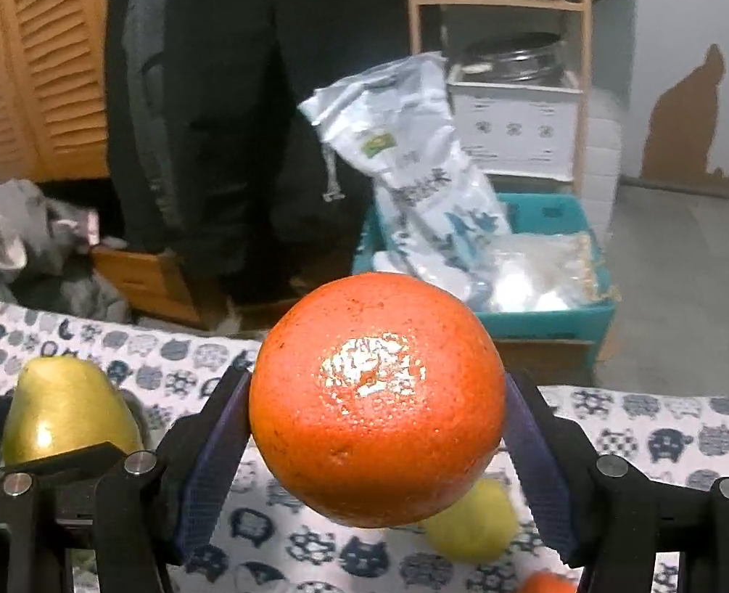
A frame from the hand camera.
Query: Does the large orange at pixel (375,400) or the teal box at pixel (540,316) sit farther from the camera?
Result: The teal box lies farther out.
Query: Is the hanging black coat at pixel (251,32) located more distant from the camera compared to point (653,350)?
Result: No.
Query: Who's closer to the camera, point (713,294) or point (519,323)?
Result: Looks like point (519,323).
